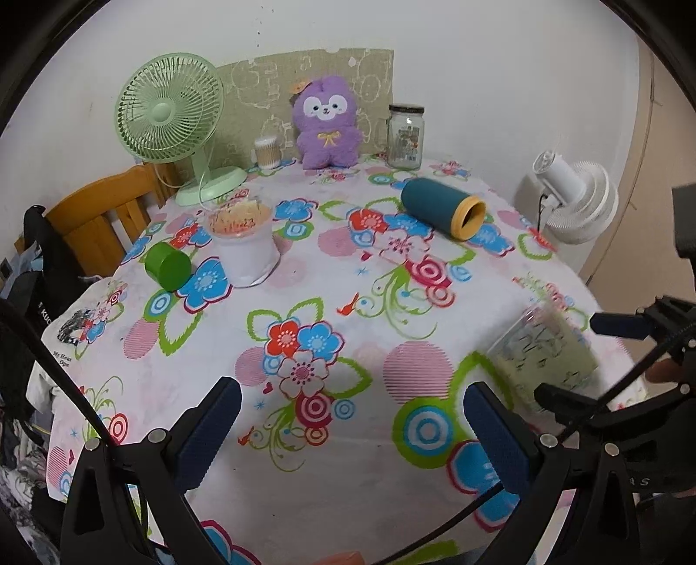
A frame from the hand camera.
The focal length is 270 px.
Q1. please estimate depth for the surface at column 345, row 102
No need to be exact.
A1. It's about 44 cm away.

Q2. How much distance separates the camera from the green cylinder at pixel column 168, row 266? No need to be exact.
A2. The green cylinder at pixel column 168, row 266 sits about 26 cm away.

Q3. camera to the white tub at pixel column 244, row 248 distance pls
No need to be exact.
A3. Its depth is about 24 cm.

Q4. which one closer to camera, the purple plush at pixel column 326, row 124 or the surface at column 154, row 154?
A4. Going with the surface at column 154, row 154.

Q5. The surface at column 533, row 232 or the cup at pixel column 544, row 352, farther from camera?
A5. The surface at column 533, row 232, by depth.

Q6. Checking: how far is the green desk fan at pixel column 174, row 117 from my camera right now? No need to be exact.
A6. About 29 cm.

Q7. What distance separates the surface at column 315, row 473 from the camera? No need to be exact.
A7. Roughly 15 cm.

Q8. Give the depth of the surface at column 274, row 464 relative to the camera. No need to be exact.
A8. 16 cm, roughly.

